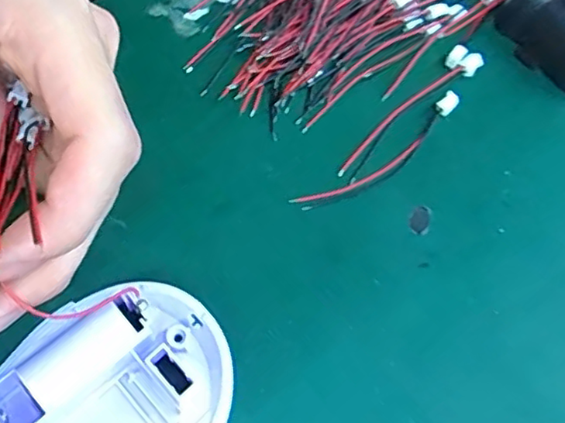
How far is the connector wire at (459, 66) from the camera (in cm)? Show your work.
Endpoints: (338, 176), (467, 48)
Real size ≈ 6.4 cm
Size in pixels = sqrt((467 - 338)^2 + (176 - 48)^2) = 182 px
Focal length ≈ 610 px
Depth = focal length * real size / size in pixels = 610 * 6.4 / 182 = 21.5 cm
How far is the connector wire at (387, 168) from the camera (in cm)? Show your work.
Endpoints: (304, 210), (460, 100)
Real size ≈ 6.5 cm
Size in pixels = sqrt((460 - 304)^2 + (210 - 100)^2) = 191 px
Depth = focal length * real size / size in pixels = 610 * 6.5 / 191 = 20.8 cm
